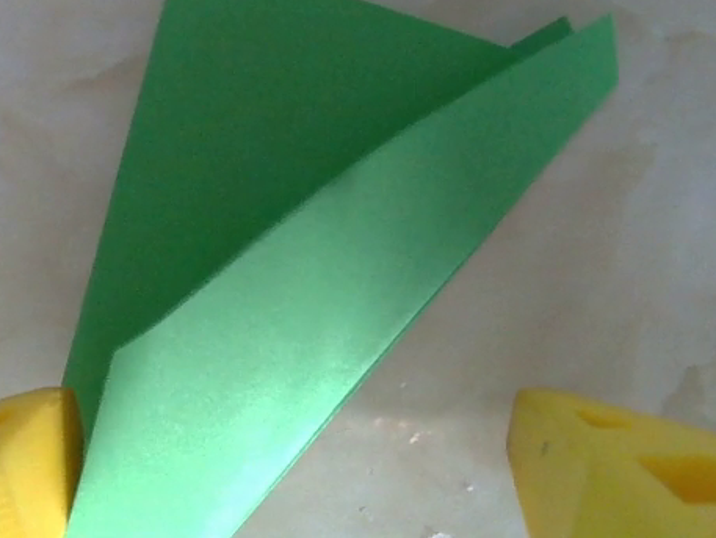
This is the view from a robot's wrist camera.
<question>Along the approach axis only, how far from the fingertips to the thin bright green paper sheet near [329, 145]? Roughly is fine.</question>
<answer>Approx. 0.03 m.</answer>
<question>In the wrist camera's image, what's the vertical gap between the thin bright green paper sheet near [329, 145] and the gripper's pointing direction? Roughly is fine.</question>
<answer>Up: 0.03 m.</answer>
